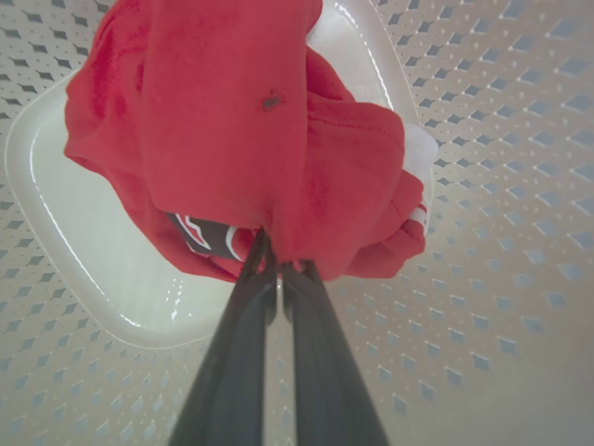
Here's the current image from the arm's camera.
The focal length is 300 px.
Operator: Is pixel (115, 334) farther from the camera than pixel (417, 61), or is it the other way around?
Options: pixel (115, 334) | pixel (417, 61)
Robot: pixel (115, 334)
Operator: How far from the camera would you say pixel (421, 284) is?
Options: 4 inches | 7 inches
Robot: 7 inches
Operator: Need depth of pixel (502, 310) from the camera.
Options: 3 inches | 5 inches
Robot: 5 inches
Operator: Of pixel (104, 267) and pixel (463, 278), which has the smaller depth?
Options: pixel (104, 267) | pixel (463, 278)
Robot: pixel (463, 278)
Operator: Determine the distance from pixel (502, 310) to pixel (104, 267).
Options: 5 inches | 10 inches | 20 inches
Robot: 10 inches
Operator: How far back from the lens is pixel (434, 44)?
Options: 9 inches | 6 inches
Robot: 6 inches
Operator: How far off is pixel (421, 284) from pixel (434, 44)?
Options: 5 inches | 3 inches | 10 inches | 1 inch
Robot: 5 inches
